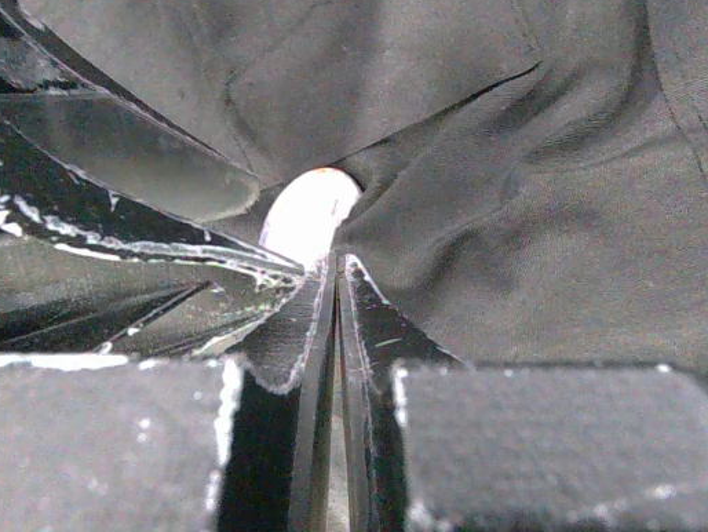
> What lateral correction lines the TCP up with the brooch at (309, 217)? Answer in m. Number only. Use signs: + is right.
-0.007
> If the hand keeps moving straight where it points, how far until the fingertips are level with the brooch at (309, 217)? Answer in m. Number only.
0.006
